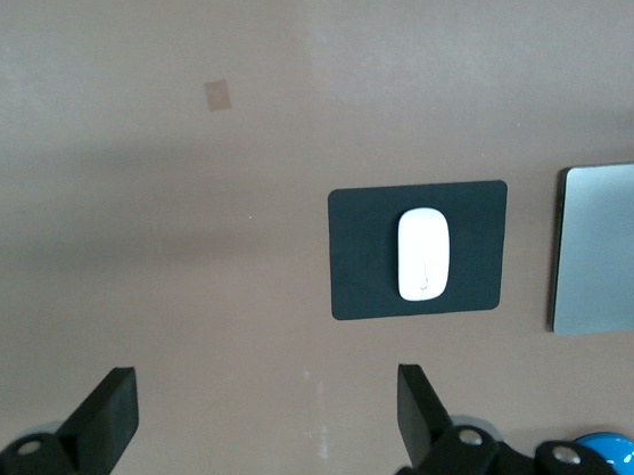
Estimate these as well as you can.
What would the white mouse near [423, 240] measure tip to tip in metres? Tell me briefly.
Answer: Probably 0.110 m.
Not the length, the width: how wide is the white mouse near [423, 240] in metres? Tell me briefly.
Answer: Around 0.058 m across.
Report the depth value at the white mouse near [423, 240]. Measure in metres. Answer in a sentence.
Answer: I'd say 0.500 m.
